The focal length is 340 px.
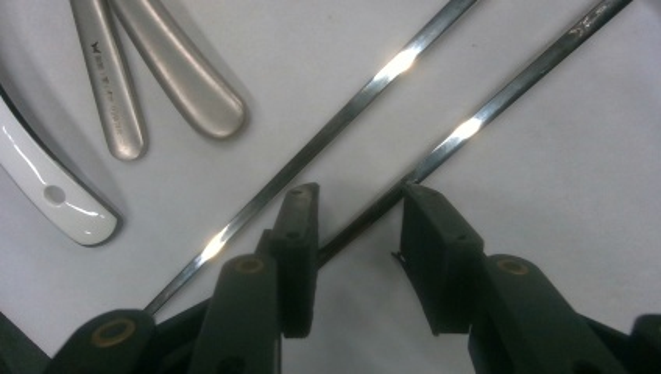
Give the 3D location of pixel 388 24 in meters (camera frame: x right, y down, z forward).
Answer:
(0.019, -0.052, 0.107)

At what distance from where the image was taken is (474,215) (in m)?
0.110

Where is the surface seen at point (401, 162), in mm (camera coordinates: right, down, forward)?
(23, -8, 110)

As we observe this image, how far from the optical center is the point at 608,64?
0.105 meters

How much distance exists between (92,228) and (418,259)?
0.338 ft

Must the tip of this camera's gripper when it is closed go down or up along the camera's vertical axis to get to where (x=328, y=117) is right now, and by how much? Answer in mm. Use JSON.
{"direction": "up", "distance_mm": 29}

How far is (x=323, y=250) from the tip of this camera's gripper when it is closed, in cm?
1.8

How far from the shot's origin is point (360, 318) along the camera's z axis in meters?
0.115

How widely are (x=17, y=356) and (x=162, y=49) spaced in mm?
119

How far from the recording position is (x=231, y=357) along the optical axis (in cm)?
5.0

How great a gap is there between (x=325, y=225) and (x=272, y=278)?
48 millimetres

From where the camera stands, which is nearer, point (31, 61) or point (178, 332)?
point (178, 332)

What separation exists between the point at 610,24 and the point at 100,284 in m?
0.187

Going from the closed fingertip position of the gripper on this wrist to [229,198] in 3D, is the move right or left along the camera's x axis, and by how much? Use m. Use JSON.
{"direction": "left", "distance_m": 0.042}

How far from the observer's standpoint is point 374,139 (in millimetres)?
110

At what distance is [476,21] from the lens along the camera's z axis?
10.6 centimetres

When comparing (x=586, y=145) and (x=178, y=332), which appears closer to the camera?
(x=178, y=332)

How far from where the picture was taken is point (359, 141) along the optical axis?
0.362 feet

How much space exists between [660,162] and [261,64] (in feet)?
0.427

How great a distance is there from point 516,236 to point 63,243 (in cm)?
15.4

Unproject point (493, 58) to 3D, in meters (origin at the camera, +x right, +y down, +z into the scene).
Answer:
(0.051, -0.041, 0.106)

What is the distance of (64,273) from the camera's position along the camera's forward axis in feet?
0.387

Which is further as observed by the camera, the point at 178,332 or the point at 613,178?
the point at 613,178

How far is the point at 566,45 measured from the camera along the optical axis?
10.5 cm

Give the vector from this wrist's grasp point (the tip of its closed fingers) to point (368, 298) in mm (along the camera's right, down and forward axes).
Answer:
(4, 31, 2)
